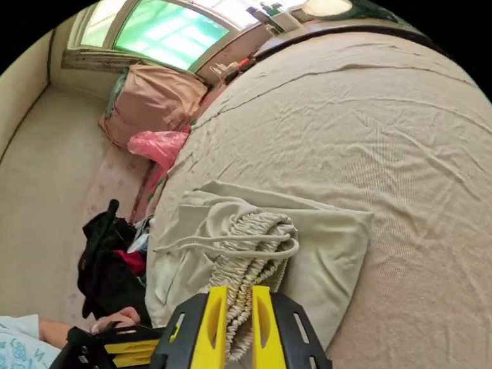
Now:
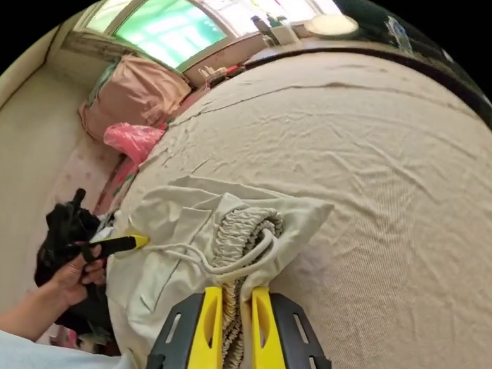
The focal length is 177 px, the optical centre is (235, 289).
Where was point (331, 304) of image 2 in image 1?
[363, 320]
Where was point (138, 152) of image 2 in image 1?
[165, 157]
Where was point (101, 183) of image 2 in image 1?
[134, 189]
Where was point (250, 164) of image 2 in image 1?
[275, 165]
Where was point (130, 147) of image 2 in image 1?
[157, 154]
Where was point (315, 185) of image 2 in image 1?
[345, 185]
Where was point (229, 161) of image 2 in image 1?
[254, 162]
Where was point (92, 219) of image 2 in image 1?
[128, 228]
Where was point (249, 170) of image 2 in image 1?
[275, 171]
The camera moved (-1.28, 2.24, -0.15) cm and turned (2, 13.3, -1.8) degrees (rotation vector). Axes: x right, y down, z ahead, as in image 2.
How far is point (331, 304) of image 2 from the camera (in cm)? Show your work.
In image 1: (363, 320)
Lens distortion: too large to triangulate
Depth ≈ 16.4 cm
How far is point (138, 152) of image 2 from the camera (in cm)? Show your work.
In image 1: (165, 157)
Lens distortion: too large to triangulate
Depth ≈ 71.3 cm
